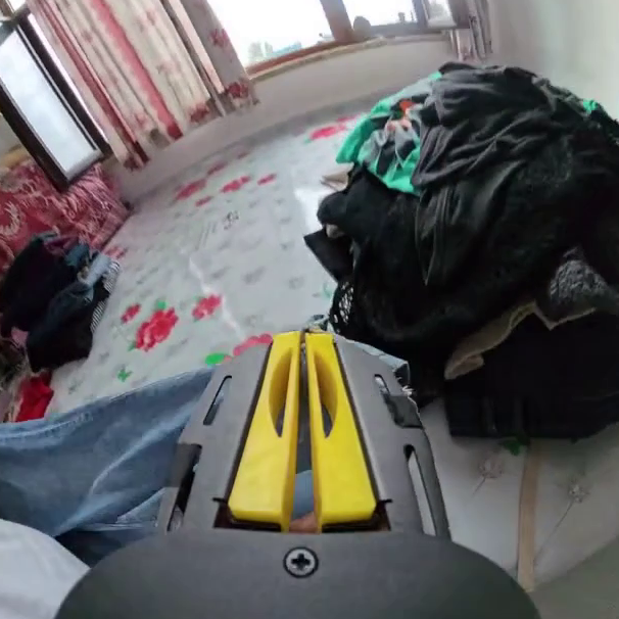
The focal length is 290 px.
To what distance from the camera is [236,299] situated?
617mm

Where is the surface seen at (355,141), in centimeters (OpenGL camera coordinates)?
(11.7, 41.6, -64.9)

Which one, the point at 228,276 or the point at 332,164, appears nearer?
the point at 228,276

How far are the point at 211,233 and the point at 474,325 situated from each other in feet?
2.806

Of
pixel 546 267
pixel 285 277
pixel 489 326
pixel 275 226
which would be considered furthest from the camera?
pixel 275 226

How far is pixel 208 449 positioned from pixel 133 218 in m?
1.861

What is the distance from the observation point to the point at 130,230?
1.353 meters

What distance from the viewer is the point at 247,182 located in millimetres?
1130

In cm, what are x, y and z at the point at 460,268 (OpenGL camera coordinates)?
(15.4, 4.5, -27.4)

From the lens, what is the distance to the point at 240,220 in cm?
89.4

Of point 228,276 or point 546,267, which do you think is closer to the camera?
point 546,267

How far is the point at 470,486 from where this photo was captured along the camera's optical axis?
255mm

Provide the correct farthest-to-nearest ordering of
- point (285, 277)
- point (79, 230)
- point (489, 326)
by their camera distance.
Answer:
point (79, 230), point (285, 277), point (489, 326)

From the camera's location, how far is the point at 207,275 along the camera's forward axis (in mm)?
732

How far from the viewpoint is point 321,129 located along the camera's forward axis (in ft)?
4.491

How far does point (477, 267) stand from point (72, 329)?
101.0cm

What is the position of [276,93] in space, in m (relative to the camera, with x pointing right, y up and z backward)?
(-0.172, 1.257, -1.415)

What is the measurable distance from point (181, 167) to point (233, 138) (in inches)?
14.94

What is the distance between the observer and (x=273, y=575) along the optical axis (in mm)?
37

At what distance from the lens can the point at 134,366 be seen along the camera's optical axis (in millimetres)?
591

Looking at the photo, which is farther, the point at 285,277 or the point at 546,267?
the point at 285,277

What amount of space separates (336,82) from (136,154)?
127.4 centimetres

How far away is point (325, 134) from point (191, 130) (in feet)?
2.685
